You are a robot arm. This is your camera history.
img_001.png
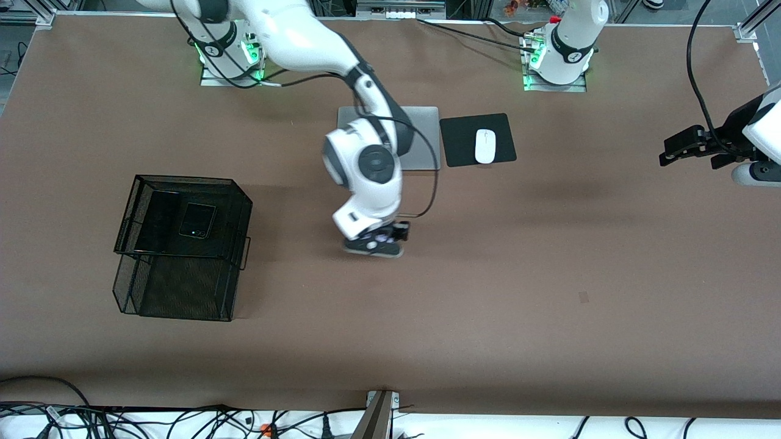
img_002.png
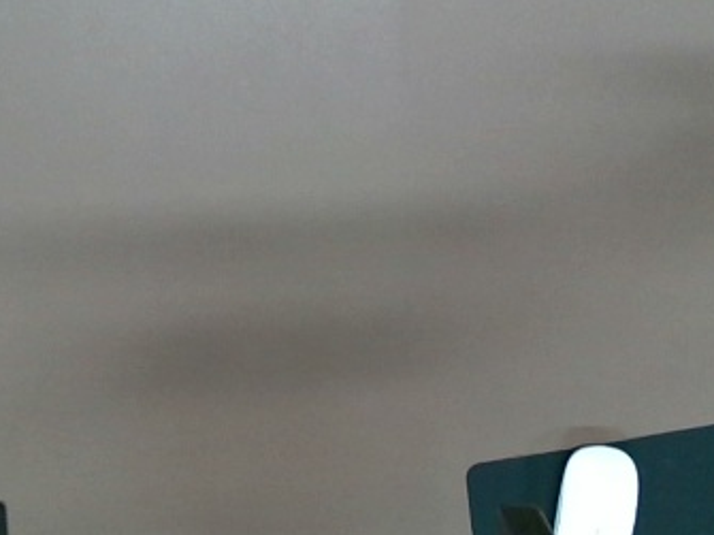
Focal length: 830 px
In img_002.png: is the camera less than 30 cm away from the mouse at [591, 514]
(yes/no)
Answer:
No
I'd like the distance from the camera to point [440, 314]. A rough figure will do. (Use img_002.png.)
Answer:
Approx. 61 cm
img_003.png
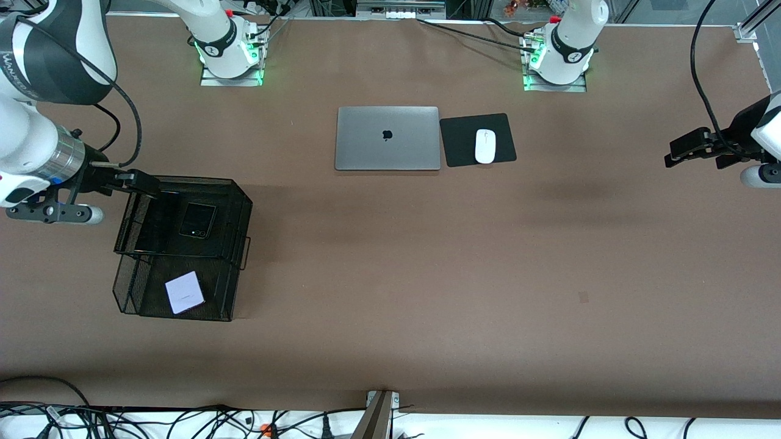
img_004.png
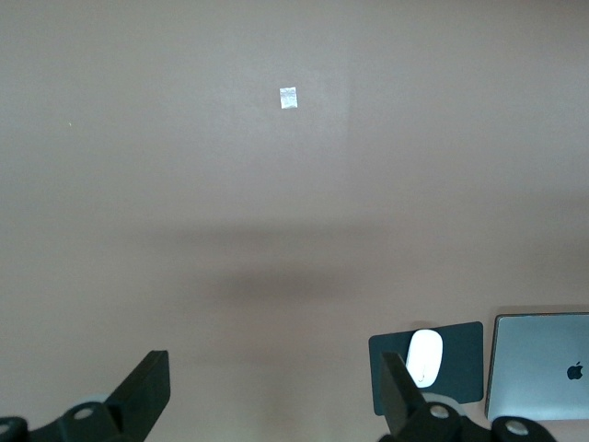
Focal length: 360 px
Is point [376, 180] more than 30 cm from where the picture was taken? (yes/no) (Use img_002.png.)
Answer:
Yes
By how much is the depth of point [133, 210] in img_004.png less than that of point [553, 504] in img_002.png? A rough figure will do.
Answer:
10 cm
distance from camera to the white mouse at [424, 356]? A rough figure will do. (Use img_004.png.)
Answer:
Approx. 63 cm
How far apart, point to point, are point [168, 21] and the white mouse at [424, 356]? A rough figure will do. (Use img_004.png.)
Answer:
Approx. 68 cm
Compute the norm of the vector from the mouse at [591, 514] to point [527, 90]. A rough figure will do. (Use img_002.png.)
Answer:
Approx. 33 cm
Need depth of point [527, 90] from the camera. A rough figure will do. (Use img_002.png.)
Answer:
Approx. 57 cm
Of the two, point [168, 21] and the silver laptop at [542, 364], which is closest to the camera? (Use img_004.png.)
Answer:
Point [168, 21]
